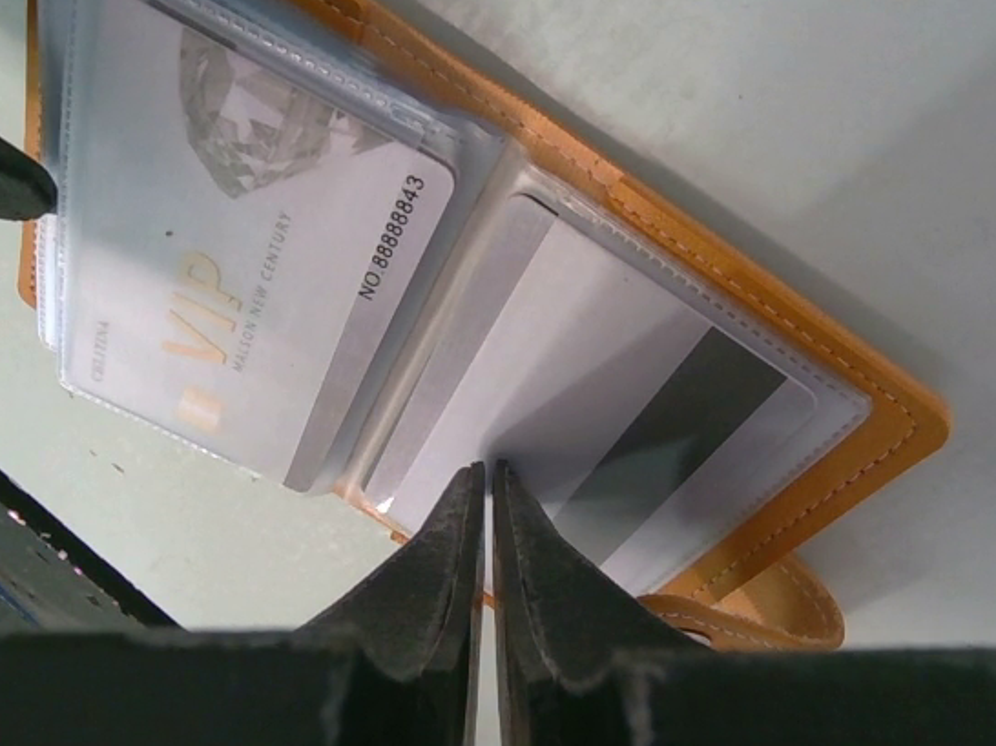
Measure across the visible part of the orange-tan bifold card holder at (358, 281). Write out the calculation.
Actual size ≈ 14.5 cm
Edge pixels: (32, 101), (877, 487)
Size in pixels = √((877 - 32)² + (487 - 101)²) = 929 px
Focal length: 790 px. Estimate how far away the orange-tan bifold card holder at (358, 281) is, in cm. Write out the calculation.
Depth = focal length × actual size / size in pixels = 790 × 14.5 / 929 = 12.3 cm
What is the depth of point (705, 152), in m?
0.11
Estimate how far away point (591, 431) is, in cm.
13.2
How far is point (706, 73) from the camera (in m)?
0.10
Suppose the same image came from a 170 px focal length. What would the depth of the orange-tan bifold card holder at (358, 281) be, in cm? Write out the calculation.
Depth = focal length × actual size / size in pixels = 170 × 14.5 / 929 = 2.7 cm
